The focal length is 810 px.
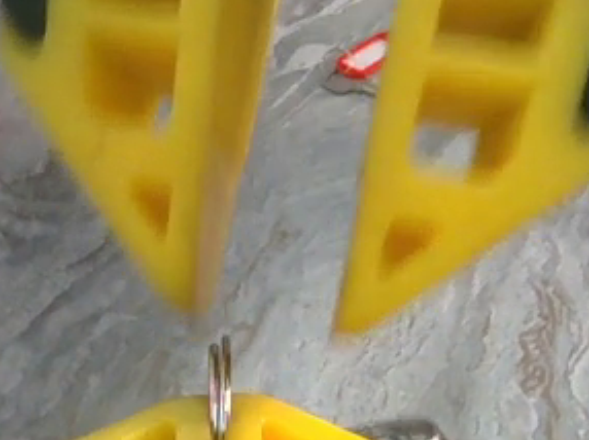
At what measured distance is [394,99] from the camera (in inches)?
3.28

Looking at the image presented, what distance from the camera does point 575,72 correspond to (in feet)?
0.267

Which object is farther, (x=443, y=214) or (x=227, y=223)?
(x=227, y=223)

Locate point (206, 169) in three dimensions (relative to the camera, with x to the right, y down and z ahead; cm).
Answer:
(-1.0, -0.6, 9.0)

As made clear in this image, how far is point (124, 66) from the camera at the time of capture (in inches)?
3.60

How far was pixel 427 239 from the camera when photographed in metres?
0.088

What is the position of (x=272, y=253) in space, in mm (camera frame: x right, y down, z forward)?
(-10, 14, 357)

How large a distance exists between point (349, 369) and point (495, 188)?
0.237 m

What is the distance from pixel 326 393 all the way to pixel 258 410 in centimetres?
22.5

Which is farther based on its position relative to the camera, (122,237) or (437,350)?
(437,350)

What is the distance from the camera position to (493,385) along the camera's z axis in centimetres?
30.5

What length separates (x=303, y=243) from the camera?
0.359 m

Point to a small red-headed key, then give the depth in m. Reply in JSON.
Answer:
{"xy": [363, 58], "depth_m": 0.445}

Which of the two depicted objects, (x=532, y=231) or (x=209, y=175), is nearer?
(x=209, y=175)

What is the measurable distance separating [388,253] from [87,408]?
0.250 m

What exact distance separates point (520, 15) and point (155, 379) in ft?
0.853

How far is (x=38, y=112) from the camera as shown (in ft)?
0.286

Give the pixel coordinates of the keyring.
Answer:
(219, 371)

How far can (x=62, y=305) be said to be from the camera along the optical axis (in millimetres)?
347
